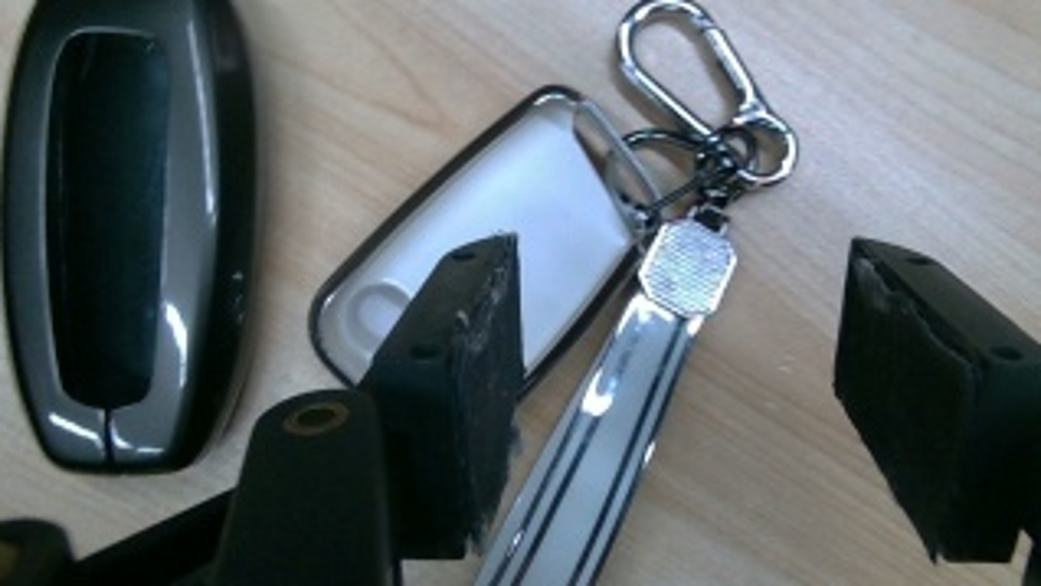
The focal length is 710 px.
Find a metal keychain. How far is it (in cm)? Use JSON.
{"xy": [551, 548], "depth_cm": 13.0}
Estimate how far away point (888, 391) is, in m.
0.089
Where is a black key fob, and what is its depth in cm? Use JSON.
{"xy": [132, 184], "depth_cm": 12.0}
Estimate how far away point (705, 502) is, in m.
0.148
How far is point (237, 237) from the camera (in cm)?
12.5
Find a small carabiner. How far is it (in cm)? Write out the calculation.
Pixel: (757, 122)
Endpoints: (631, 9), (791, 169)
Apparent size = sqrt((791 - 631)^2 + (169 - 9)^2) = 226 px
Physical size: about 4.6 cm
Distance from the camera = focal length * physical size / apparent size = 710 * 4.6 / 226 = 14.5 cm
